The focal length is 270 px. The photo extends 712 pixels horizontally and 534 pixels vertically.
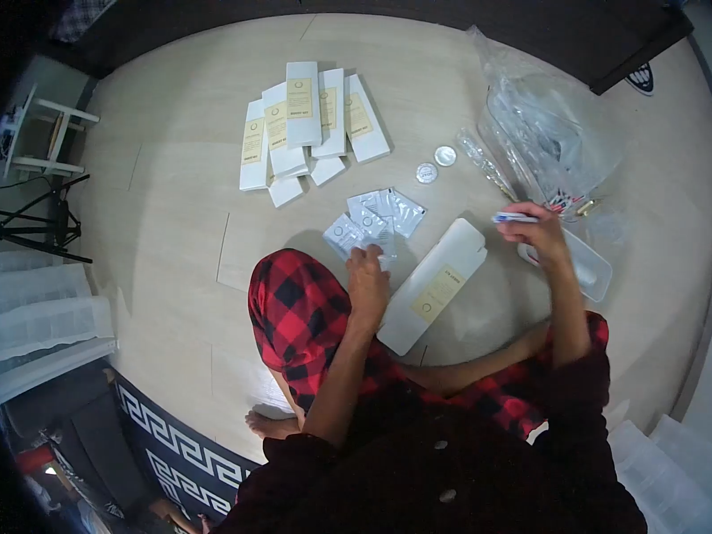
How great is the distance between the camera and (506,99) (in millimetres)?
332

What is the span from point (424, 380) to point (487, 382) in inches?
4.22

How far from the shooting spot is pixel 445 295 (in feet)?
1.459

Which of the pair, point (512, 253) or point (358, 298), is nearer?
point (358, 298)

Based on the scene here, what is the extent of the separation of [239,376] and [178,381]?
232mm

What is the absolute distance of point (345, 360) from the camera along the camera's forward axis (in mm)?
360

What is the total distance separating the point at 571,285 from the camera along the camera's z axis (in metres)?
0.261

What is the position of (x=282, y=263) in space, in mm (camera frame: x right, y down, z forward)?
(-116, -5, 422)

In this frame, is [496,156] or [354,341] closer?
[354,341]

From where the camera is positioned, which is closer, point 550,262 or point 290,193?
point 550,262

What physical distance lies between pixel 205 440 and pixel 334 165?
805mm

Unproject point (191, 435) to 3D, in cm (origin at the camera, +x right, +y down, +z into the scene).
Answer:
(-52.3, 49.7, 59.9)

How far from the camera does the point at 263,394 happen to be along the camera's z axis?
21.52 inches

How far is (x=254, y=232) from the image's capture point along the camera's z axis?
0.522 m

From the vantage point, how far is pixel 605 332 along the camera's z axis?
329 mm

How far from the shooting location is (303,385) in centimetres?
38.7

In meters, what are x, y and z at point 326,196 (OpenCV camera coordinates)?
(-0.056, -0.130, 0.495)

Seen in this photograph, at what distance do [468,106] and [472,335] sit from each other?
45.3 cm

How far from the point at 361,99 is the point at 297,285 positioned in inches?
14.28

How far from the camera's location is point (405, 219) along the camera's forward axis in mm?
471

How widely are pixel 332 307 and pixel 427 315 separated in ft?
0.530
